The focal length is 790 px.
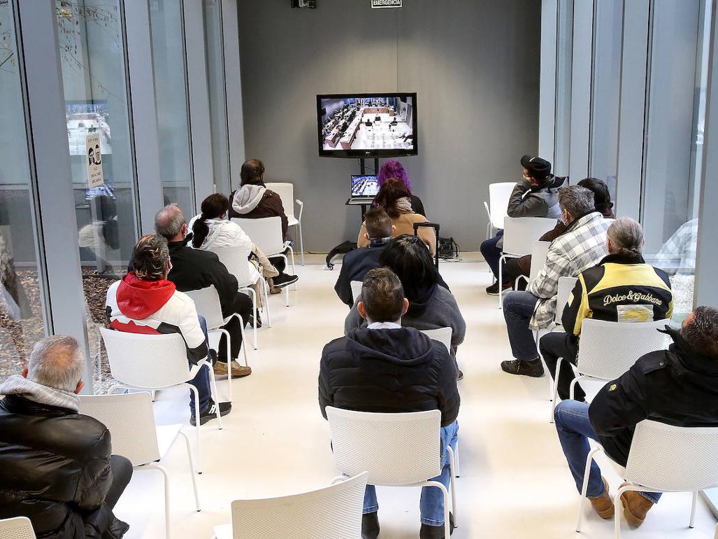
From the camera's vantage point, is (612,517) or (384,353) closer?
(384,353)

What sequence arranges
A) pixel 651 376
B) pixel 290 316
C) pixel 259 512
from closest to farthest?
pixel 259 512 < pixel 651 376 < pixel 290 316

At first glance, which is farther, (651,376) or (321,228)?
(321,228)

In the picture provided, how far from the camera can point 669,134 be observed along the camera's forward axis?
5485mm

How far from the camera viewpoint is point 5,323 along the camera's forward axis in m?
3.65

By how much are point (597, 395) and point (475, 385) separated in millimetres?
2112

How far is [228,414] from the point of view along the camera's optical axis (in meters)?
4.79

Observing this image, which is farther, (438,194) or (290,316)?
(438,194)

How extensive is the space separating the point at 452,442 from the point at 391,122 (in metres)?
6.11

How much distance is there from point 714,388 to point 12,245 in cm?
311

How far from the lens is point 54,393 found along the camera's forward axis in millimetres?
2528

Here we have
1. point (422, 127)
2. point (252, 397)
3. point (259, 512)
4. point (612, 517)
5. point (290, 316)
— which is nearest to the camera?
point (259, 512)

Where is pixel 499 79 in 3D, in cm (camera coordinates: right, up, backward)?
(163, 220, -918)

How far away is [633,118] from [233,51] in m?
4.70

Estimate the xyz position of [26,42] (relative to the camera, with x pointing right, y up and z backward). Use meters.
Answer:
(-1.65, 1.12, -3.90)

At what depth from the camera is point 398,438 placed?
2867 mm

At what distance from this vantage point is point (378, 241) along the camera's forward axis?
484cm

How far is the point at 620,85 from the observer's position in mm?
6136

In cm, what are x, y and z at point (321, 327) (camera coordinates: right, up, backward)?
(-31, -48, -653)

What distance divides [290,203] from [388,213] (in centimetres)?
319

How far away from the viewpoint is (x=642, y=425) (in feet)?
9.40

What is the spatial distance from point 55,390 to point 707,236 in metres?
2.96

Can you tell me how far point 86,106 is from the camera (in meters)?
4.77
